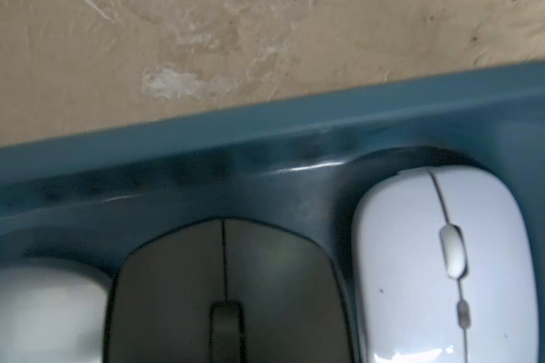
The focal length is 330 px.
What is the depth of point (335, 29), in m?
0.107
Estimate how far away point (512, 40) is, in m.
0.109
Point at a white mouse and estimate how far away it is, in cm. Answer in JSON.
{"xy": [441, 241], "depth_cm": 10.3}
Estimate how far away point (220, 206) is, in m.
0.117
